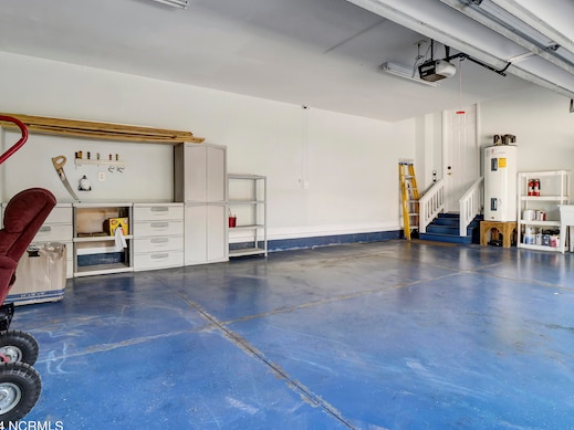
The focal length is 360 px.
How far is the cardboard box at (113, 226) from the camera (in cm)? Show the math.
Edges: (102, 226), (129, 226)
Actual span ≈ 37.9 cm
Span in the image = 129 − 102 = 27 px
Depth = focal length × actual span ÷ span in the image = 360 × 37.9 ÷ 27 = 505.3 cm
